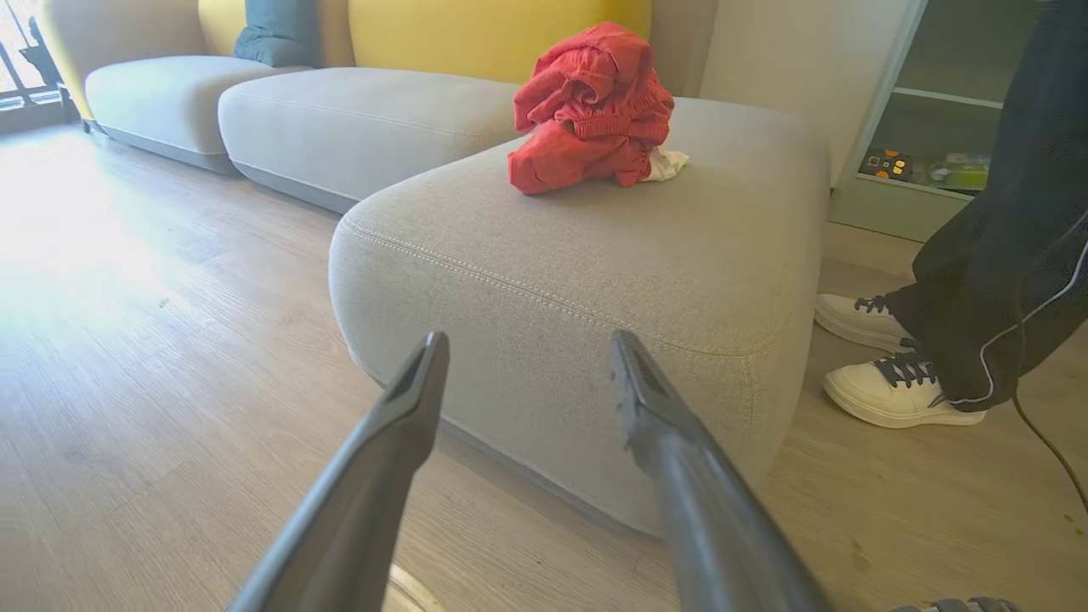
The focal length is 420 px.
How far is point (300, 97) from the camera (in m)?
1.12
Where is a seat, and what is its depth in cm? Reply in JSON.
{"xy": [595, 254], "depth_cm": 40.2}
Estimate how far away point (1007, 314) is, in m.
0.54
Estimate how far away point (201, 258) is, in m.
1.08
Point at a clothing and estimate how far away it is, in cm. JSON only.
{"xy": [590, 111], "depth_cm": 44.7}
